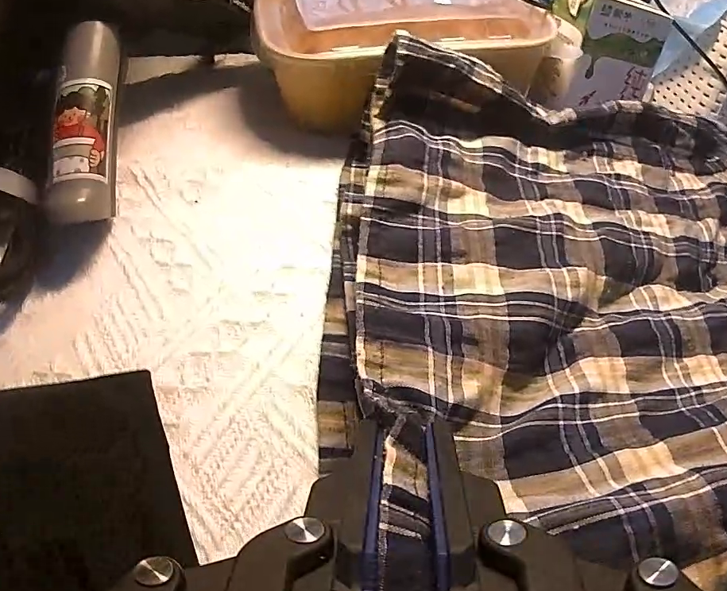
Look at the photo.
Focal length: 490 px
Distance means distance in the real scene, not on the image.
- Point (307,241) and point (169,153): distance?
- The distance is about 101 mm.
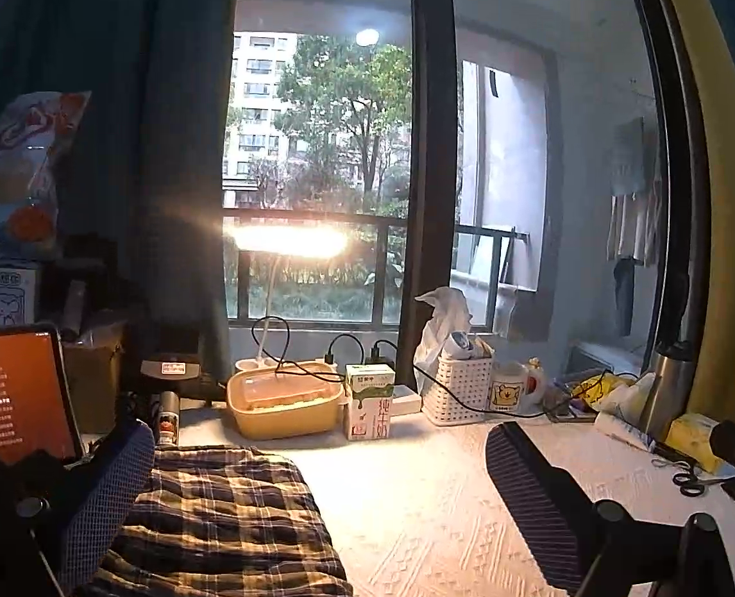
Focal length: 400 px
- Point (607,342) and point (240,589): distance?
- The distance is about 2363 mm.
